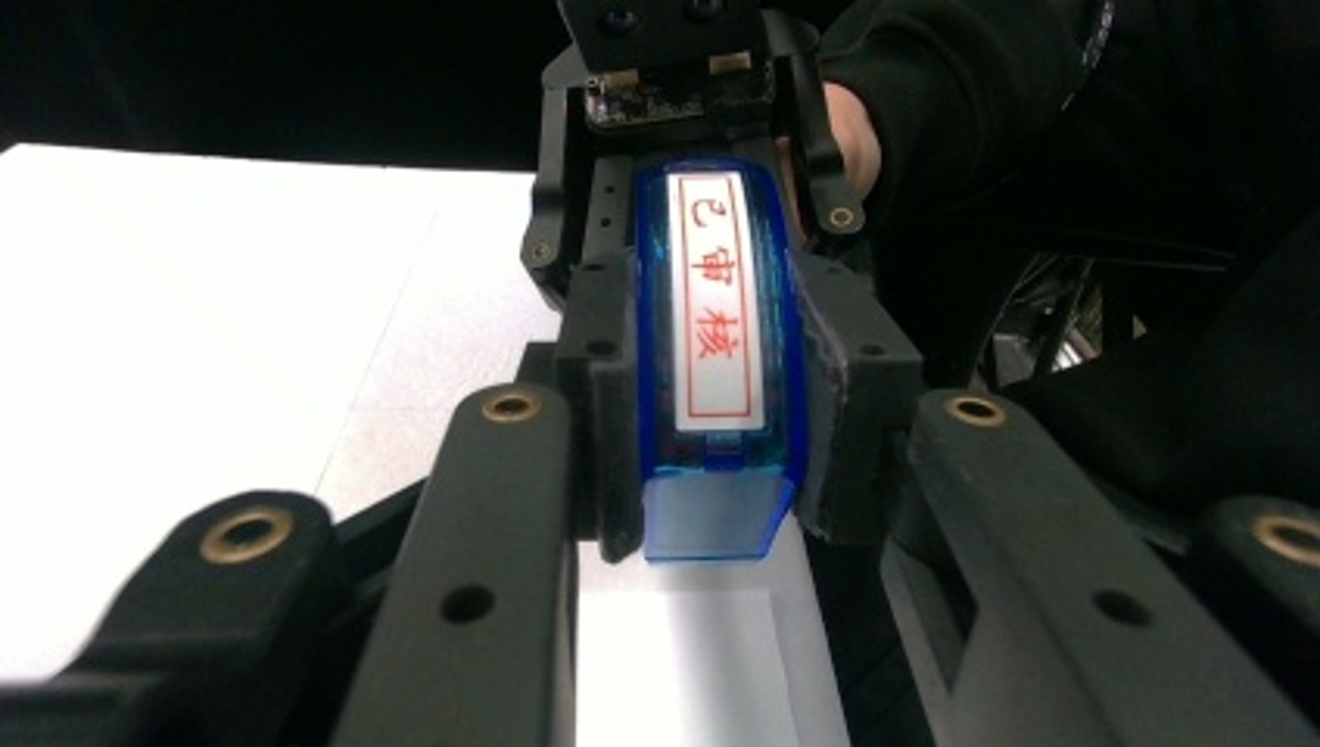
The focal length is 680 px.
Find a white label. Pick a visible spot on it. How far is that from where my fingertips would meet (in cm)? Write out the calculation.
Where the fingertips would meet: at (689, 344), depth: about 10.8 cm
White label: at (711, 263), depth: about 10.3 cm
Forward = object depth - fingertip depth = 10.3 - 10.8 = -0.5 cm
Right of the fingertips: about 0.3 cm
Down from the fingertips: about -1.2 cm
Straight-line distance = sqrt(forward^2 + right^2 + down^2) = sqrt((-0.5)^2 + 0.3^2 + (-1.2)^2) = 1.3 cm
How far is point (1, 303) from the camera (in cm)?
34.7
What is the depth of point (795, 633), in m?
0.246
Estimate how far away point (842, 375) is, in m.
0.084
